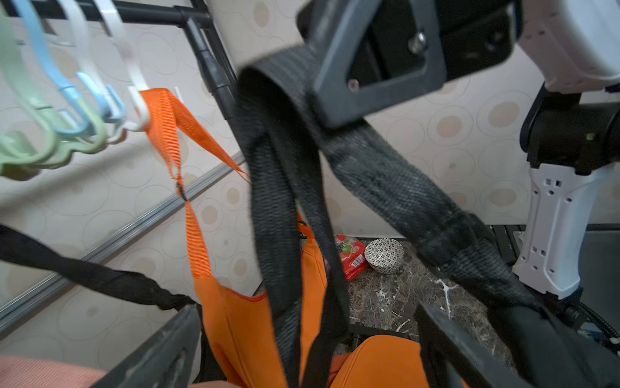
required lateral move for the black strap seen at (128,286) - Left
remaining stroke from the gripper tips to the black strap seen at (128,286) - 122 mm
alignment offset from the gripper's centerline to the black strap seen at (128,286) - Left by 214 mm and down by 121 mm
